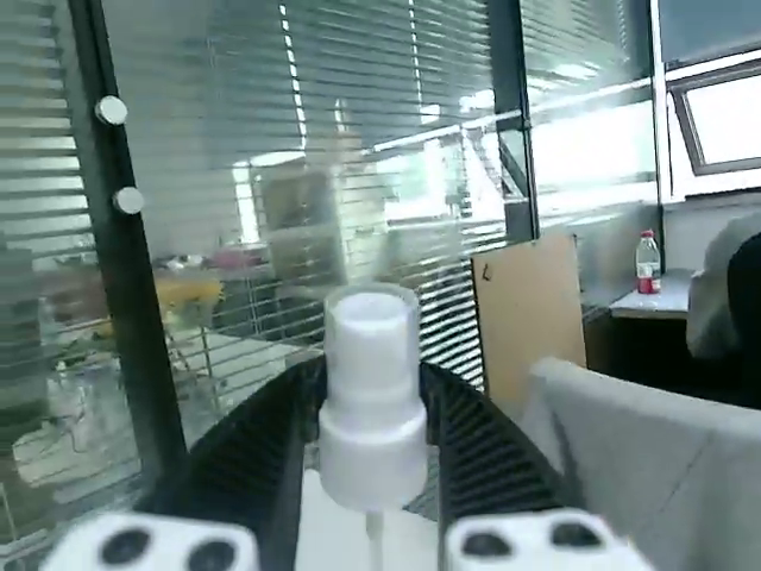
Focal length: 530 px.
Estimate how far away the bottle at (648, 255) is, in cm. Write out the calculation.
Actual span: about 20.0 cm
Endpoints: (648, 230), (648, 293)
Span in pixels = 293 - 230 = 63 px
Depth = focal length * actual span / span in pixels = 530 * 20.0 / 63 = 168.3 cm
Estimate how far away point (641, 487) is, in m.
0.48
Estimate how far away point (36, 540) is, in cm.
60.3
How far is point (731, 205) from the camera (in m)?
1.76
